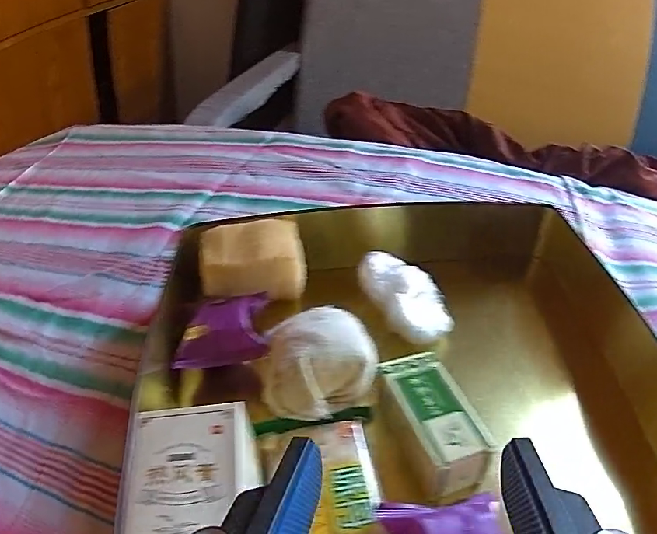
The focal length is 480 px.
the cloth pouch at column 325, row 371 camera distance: 22.3cm.
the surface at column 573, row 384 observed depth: 26.3cm.
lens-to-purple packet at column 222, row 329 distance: 27.2cm.
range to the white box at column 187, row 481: 17.2cm.
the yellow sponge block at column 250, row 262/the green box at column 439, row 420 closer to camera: The green box.
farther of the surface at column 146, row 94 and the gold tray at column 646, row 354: The surface at column 146, row 94.
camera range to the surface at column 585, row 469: 21.5cm.
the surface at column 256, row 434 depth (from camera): 22.9cm.
